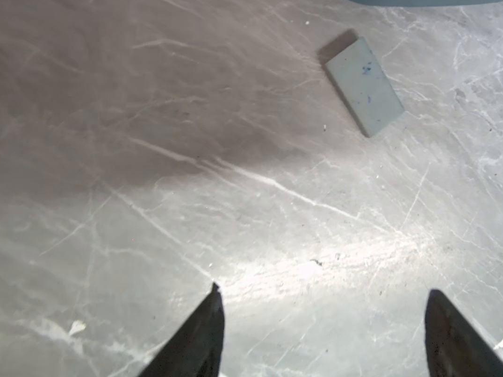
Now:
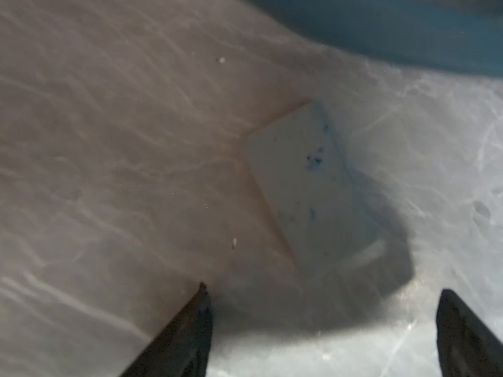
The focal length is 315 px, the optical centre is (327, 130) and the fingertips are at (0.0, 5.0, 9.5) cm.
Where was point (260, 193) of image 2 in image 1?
[338, 91]
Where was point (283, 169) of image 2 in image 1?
[351, 76]
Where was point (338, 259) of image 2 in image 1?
[385, 124]
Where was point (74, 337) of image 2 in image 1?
[244, 191]
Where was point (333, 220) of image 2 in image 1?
[380, 102]
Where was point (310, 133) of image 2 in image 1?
[363, 54]
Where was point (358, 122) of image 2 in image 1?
[385, 49]
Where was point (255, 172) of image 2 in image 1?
[337, 78]
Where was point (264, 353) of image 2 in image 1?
[348, 191]
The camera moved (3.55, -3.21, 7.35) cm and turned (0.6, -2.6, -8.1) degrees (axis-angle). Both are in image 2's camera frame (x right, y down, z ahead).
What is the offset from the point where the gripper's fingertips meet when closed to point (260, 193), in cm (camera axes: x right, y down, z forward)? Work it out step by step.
In image 1: (338, 91)
Lens distortion: small
Corrected for the turn = (338, 91) rotated by (-0.6, 2.6, 8.1) degrees = (357, 97)
Parallax in x = 357 - 260 = 97 px
Pixels from centre = 357 - 327 = 30 px
Depth = (focal length * move right - pixels from centre * move ahead) / parallax = (315 * 3.55 - 30 * 7.35) / 97 = (1118.25 - 220.5) / 97 = 897.75 / 97 = 9.3 cm
Right of the camera ~ -2.0 cm
Down from the camera ~ 1.7 cm
From the fingertips = (right, down, depth) - fingertips = (-2.0, 1.7, 9.3) - (0.0, 5.0, 9.5) = (-2.0, -3.3, -0.2) cm
Between the fingers? no
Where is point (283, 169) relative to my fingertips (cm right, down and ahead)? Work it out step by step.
In image 1: (351, 76)
Lens distortion: small
Corrected for the turn = (351, 76) rotated by (-0.6, 2.6, 8.1) degrees = (373, 84)
Parallax in x = 373 - 283 = 90 px
Pixels from centre = 373 - 327 = 46 px
Depth = (focal length * move right - pixels from centre * move ahead) / parallax = (315 * 3.55 - 46 * 7.35) / 90 = (1118.25 - 338.1) / 90 = 780.15 / 90 = 8.7 cm
Right of the camera = (x - centre x) * depth / focal length = (283 - 327) * 8.7 / 315 = -1.2 cm
Down from the camera = (y - centre y) * depth / focal length = (169 - 130) * 8.7 / 315 = 1.1 cm
From the fingertips = (right, down, depth) - fingertips = (-1.2, 1.1, 8.7) - (0.0, 5.0, 9.5) = (-1.2, -3.9, -0.8) cm
Between the fingers? no
